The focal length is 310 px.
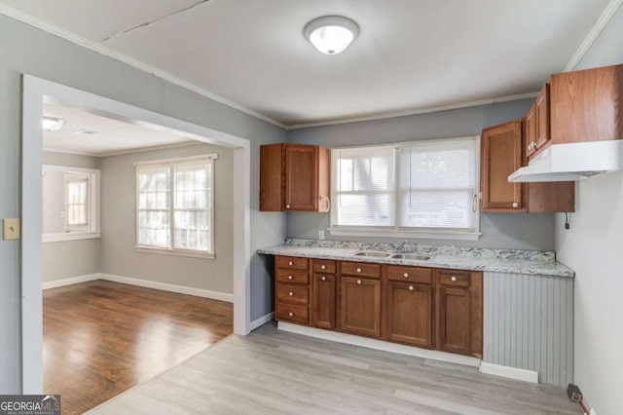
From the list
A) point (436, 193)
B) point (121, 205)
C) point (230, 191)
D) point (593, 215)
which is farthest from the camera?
point (121, 205)

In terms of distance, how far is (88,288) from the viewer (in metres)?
5.68

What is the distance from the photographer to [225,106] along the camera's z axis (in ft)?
11.0

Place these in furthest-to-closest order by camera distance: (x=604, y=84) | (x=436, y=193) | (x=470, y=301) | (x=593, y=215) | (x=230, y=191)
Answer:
(x=230, y=191) → (x=436, y=193) → (x=470, y=301) → (x=593, y=215) → (x=604, y=84)

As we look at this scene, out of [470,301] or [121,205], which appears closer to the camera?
[470,301]

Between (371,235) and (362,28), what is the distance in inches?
97.7

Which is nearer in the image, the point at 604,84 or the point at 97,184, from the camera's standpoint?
the point at 604,84

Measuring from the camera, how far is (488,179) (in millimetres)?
2988

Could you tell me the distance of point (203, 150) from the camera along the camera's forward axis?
5.17 meters

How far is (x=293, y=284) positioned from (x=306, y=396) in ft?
4.52

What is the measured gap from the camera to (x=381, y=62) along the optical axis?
2463mm

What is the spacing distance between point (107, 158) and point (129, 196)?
1045mm

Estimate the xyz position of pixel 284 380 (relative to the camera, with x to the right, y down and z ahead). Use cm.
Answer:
(-23, 149, 267)

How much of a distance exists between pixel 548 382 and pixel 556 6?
2782 mm

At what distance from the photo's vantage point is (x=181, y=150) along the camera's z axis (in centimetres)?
541

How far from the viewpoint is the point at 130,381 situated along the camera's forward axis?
2.67 m

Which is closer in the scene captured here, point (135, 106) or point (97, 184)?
point (135, 106)

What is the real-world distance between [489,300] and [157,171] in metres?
5.51

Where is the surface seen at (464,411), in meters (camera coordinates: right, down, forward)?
(1.12, 1.49, 2.27)

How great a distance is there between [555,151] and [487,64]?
118cm

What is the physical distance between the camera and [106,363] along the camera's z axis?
2.96 m

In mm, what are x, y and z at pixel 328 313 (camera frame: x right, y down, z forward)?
(191, 1187, 3494)

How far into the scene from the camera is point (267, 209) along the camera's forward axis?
390 cm
